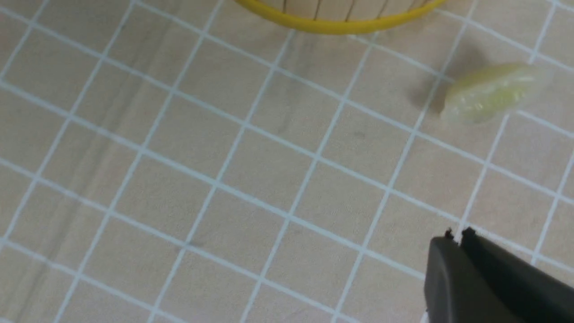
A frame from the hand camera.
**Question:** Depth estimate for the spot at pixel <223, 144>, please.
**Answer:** Around 9.9 in.

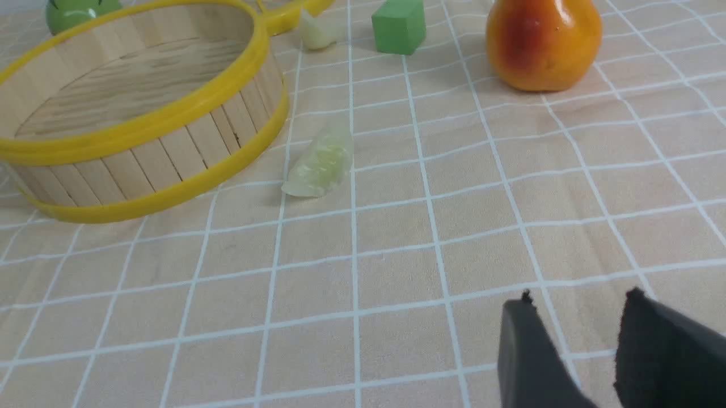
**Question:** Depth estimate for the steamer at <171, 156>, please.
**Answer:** Around 13.6 in.

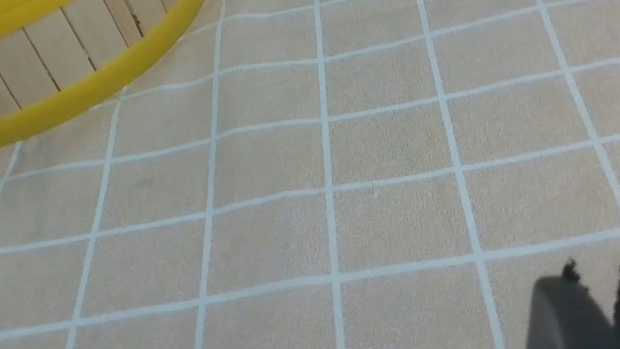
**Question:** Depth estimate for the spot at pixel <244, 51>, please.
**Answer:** Around 14.9 in.

